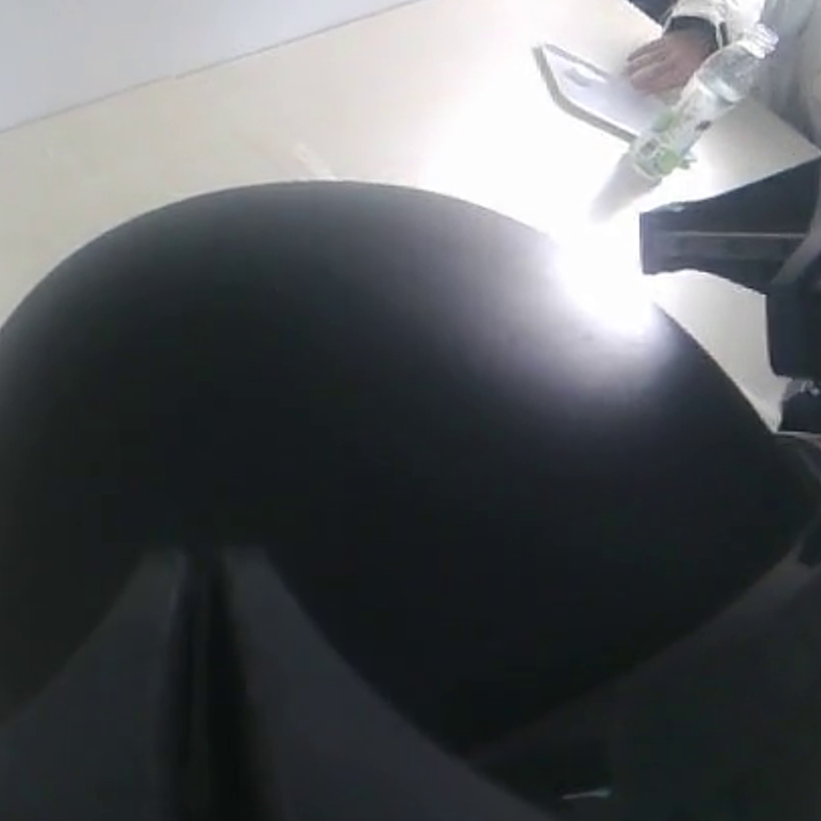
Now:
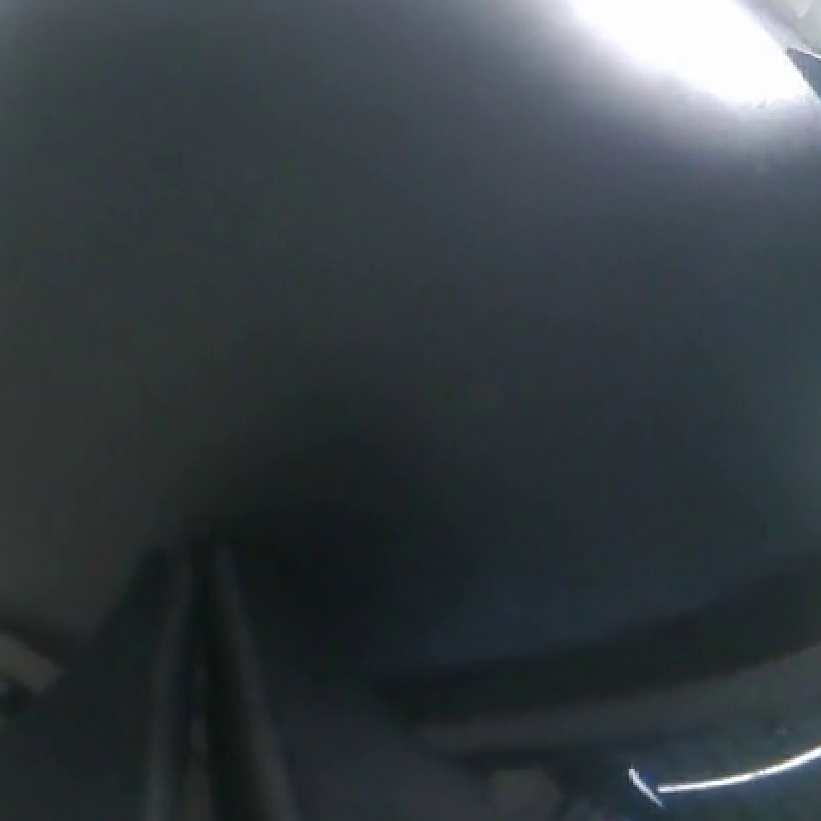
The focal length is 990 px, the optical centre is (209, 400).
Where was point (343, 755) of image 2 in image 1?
on the gripper
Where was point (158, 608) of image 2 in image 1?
on the gripper
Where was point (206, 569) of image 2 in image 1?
on the gripper
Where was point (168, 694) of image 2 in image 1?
on the gripper
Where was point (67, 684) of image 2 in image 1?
on the gripper
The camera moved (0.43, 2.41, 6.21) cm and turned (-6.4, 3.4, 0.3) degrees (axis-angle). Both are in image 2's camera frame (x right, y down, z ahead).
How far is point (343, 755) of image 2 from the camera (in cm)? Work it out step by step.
Same point in image 1: it moves with the camera, so can't triangulate
Estimated depth: about 7.2 cm
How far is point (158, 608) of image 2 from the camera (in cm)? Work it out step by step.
Same point in image 1: it moves with the camera, so can't triangulate
Estimated depth: about 9.8 cm
